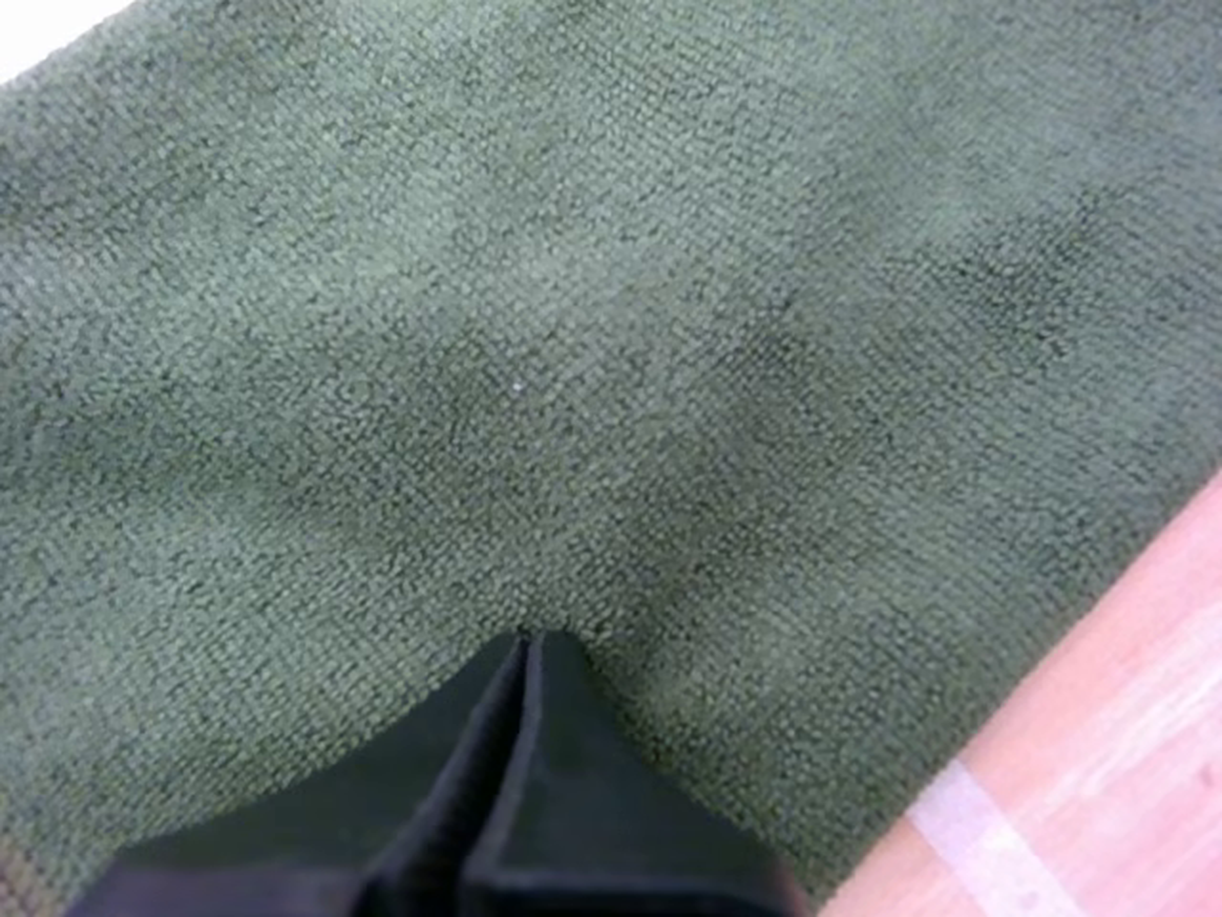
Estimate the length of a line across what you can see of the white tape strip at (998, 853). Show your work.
Actual size ≈ 1.2 cm
Opposite edges: (962, 883), (1020, 836)
Size in pixels = √((1020 - 962)² + (883 - 836)²) = 75 px
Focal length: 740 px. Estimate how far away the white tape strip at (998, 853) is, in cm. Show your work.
Depth = focal length × actual size / size in pixels = 740 × 1.2 / 75 = 11.8 cm
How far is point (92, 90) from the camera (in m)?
0.125
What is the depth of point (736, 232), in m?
0.121
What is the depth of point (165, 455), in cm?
11.9
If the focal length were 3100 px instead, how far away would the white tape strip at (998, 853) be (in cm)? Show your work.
Depth = focal length × actual size / size in pixels = 3100 × 1.2 / 75 = 49.6 cm
